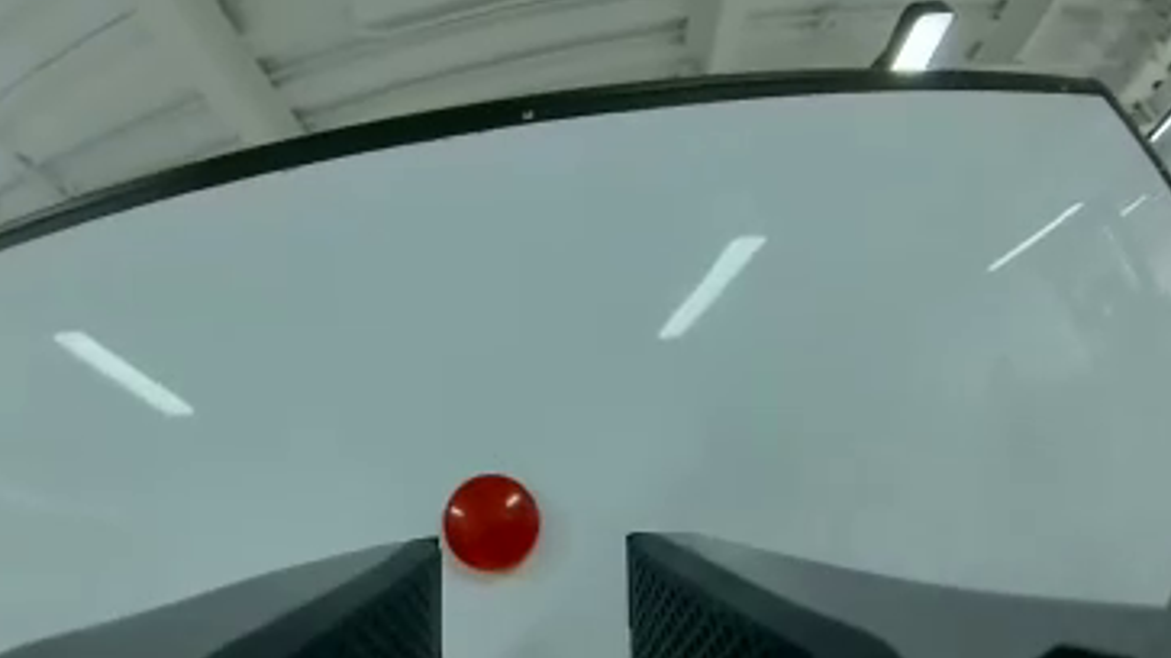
[request] Where in the image do you see the magnet, and how far from the camera (in m)?
[reply] column 491, row 520, 0.142 m
